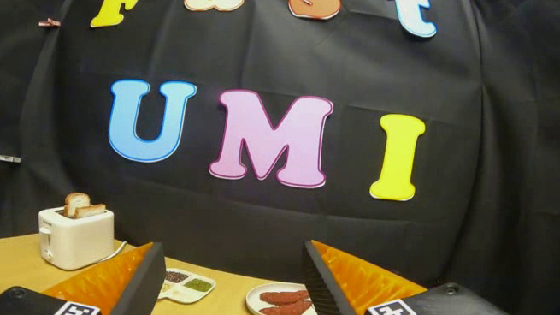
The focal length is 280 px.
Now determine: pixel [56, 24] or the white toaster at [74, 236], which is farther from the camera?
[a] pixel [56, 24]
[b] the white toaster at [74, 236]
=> [a]
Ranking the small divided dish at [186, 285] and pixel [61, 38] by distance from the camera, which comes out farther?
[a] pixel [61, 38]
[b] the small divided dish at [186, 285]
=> [a]
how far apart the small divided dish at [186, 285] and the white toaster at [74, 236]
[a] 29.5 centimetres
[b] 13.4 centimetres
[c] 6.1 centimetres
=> [a]
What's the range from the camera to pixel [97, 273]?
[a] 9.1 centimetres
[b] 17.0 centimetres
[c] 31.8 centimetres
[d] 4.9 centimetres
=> [a]
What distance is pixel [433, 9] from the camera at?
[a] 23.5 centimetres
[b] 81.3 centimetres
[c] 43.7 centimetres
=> [b]
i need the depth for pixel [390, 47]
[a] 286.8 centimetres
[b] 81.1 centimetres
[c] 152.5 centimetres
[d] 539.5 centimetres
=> [b]
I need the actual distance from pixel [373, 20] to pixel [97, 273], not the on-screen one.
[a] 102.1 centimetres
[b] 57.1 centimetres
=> [a]
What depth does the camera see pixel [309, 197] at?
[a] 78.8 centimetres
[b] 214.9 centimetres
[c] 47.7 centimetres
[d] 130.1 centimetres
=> [a]
